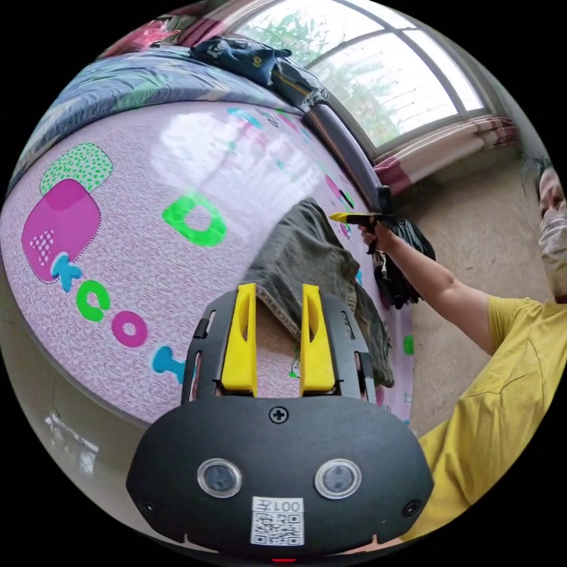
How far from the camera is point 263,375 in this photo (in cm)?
25.1

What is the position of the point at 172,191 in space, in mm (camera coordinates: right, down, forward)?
(-186, -156, 204)

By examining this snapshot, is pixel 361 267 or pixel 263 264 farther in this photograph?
pixel 361 267

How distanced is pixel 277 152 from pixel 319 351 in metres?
0.639

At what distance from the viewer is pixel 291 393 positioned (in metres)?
0.279

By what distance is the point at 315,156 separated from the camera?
74.2 cm

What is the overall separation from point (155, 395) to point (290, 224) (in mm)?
368

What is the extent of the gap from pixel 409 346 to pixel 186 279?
1247 millimetres

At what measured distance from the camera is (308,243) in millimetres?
342

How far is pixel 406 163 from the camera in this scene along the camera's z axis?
1.132 m

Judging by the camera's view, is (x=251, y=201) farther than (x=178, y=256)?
Yes

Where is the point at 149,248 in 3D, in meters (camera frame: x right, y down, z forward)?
(-0.182, -0.052, 0.171)

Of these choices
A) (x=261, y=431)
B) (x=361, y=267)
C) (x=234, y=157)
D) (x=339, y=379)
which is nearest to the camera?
(x=261, y=431)

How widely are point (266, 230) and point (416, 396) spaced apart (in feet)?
3.841

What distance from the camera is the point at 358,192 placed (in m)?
1.299

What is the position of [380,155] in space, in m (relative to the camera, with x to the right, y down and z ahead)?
(1.113, -1.600, 1.428)

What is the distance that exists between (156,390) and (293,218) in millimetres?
395

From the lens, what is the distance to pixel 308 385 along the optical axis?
0.063 metres

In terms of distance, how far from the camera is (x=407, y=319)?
1019 millimetres

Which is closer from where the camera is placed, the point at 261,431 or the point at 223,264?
the point at 261,431

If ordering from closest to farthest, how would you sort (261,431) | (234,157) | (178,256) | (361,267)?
(261,431)
(178,256)
(234,157)
(361,267)

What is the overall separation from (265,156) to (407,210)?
1.944 metres

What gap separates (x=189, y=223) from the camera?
220 millimetres
